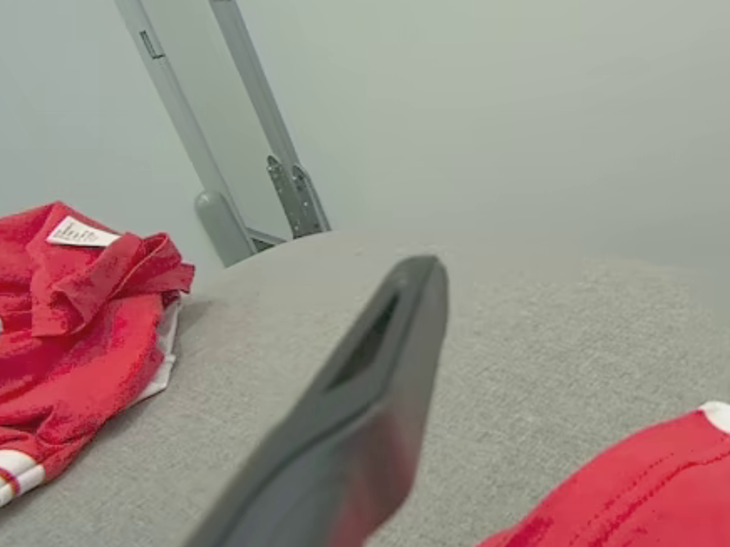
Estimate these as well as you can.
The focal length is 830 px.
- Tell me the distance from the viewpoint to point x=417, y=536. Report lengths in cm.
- 29.3 cm
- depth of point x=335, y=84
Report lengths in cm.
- 103.5 cm
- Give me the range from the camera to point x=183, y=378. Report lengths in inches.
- 18.5 in
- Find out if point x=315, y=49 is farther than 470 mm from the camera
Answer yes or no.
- Yes
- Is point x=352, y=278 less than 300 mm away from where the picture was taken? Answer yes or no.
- No
